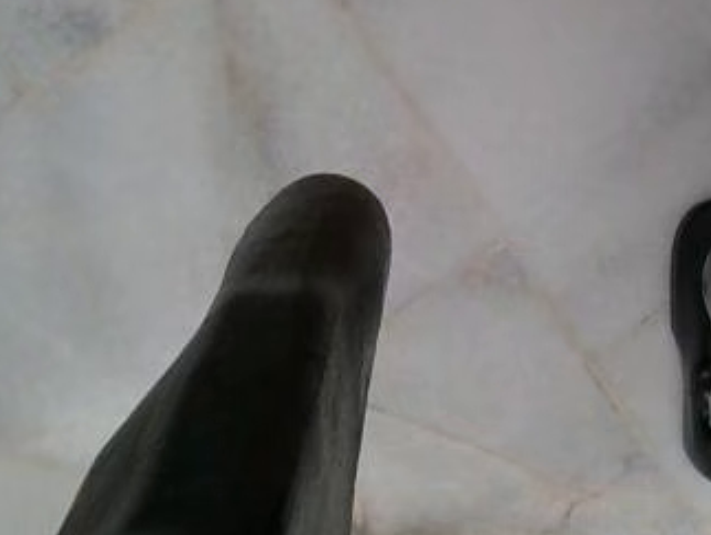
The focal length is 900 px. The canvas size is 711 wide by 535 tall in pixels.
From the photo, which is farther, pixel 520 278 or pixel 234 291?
pixel 520 278

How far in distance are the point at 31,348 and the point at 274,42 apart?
1.018 feet

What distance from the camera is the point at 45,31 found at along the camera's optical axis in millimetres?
725

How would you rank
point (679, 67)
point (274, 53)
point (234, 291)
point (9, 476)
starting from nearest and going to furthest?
point (234, 291)
point (679, 67)
point (274, 53)
point (9, 476)

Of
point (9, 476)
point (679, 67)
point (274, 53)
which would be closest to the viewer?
point (679, 67)

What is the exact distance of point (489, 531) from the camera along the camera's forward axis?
0.66 meters

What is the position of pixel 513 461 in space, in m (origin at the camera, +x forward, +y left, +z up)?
(0.650, -0.115, -0.141)

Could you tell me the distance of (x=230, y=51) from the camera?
68.2 centimetres

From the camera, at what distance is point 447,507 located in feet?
2.19

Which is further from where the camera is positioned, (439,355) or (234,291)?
(439,355)

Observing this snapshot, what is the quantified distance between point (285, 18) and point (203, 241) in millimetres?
179

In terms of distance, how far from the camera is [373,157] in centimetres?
65.9

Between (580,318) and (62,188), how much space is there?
1.351 ft

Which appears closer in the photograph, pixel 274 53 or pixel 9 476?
pixel 274 53

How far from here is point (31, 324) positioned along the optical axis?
0.75 m

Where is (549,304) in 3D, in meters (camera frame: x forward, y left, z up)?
(0.633, -0.138, -0.027)

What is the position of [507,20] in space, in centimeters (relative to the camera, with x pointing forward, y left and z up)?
(62.2, -10.8, 17.6)

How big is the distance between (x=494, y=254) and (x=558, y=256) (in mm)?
46

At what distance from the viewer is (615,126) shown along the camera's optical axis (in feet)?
2.00

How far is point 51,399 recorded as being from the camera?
752mm

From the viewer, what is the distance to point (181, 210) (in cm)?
70.5

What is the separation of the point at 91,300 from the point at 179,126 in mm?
154

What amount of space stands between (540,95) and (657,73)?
84mm
